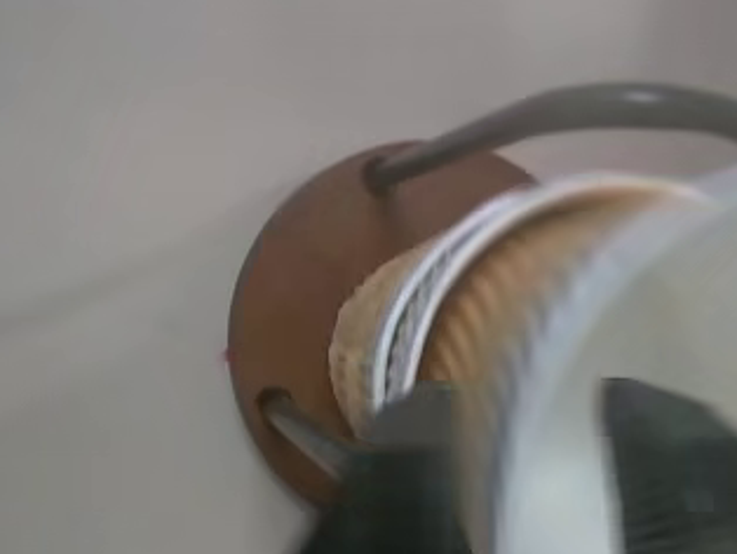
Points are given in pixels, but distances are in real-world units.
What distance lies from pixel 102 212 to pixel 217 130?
35 mm

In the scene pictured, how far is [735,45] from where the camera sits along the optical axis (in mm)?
284

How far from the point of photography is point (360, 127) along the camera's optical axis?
251mm

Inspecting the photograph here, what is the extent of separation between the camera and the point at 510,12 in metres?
0.262

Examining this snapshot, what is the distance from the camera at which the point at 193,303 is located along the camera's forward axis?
9.42 inches

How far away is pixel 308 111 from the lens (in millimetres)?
247

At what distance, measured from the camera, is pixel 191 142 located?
239 millimetres

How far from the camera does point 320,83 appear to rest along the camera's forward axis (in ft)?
0.814

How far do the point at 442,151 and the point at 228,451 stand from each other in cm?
9.6

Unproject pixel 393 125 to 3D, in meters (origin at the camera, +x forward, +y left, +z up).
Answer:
(0.253, -0.007, 0.041)

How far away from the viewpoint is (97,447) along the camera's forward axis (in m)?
0.233

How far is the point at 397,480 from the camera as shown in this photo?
0.245 ft

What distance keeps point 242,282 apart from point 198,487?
5.4cm

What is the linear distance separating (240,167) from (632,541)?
0.179m

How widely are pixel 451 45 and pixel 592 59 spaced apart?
4.4cm

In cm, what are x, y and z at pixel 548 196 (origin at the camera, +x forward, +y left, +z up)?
(15.2, -3.0, 1.3)

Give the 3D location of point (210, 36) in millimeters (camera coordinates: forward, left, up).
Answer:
(241, 40, 61)
